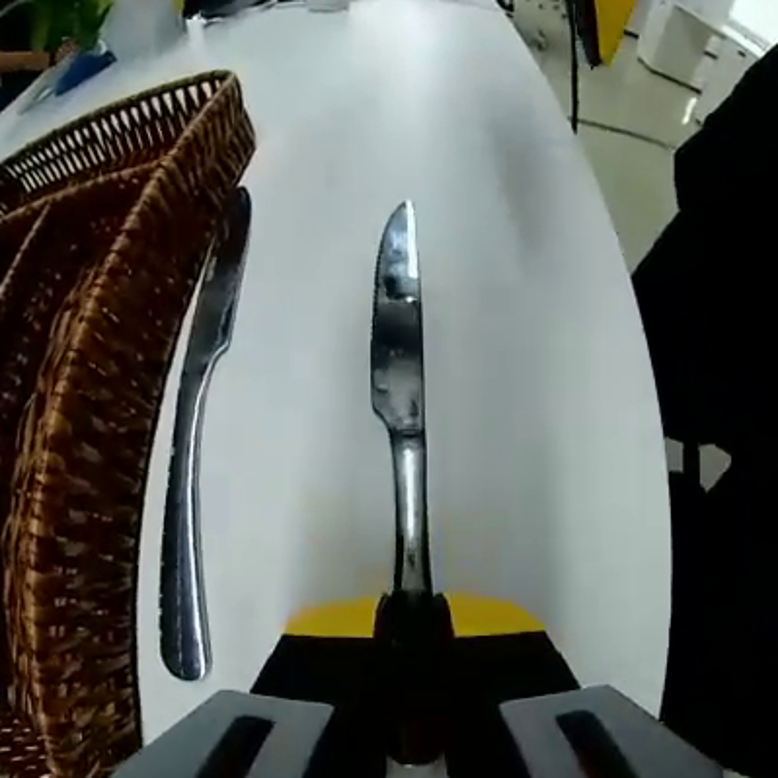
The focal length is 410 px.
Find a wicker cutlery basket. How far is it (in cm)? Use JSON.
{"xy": [90, 248], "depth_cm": 16.0}
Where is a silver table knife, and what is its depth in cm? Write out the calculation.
Location: (398, 385)
Endpoints: (373, 400), (424, 398)
Size in the image = sqrt((424 - 373)**2 + (400 - 398)**2) = 51 px
Actual size ~ 1.7 cm
Depth = focal length * actual size / size in the image = 410 * 1.7 / 51 = 13.7 cm
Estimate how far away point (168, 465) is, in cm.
13.2
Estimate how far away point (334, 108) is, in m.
0.208
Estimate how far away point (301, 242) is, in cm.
16.5
